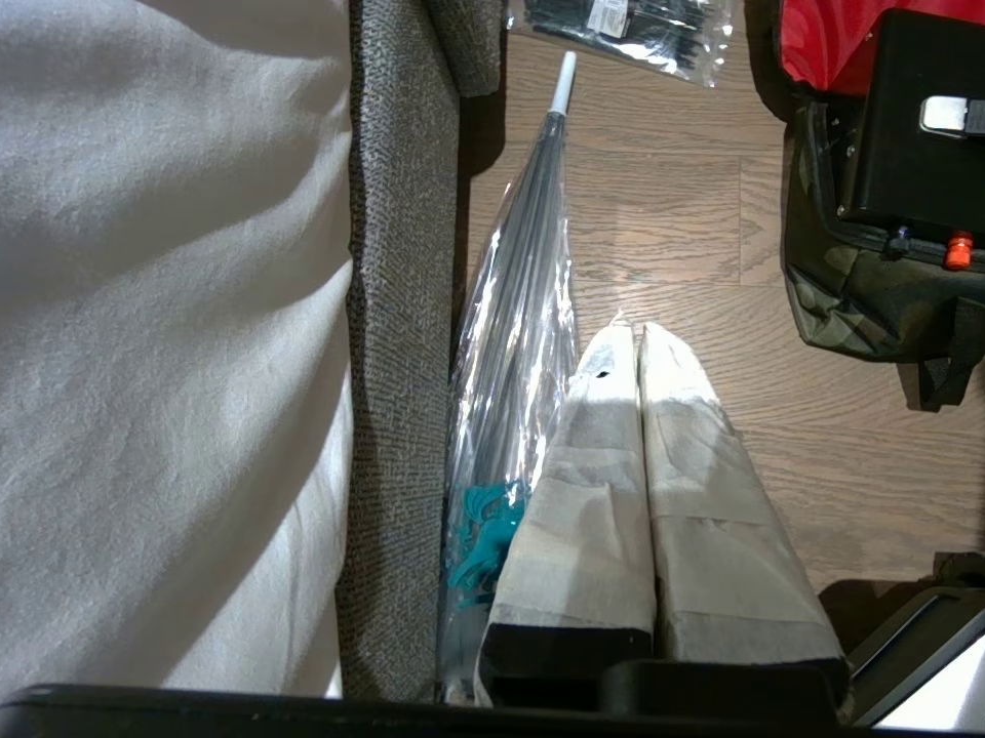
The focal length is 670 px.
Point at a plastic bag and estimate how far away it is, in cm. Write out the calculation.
Position in the image: (517, 357)
Endpoints: (440, 681), (564, 157)
Apparent span = sqrt((564 - 440)^2 + (681 - 157)^2) = 538 px
True span ≈ 48.5 cm
Distance = focal length * true span / apparent span = 670 * 48.5 / 538 = 60.4 cm
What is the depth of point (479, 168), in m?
0.660
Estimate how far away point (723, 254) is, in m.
0.644
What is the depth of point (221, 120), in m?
0.200
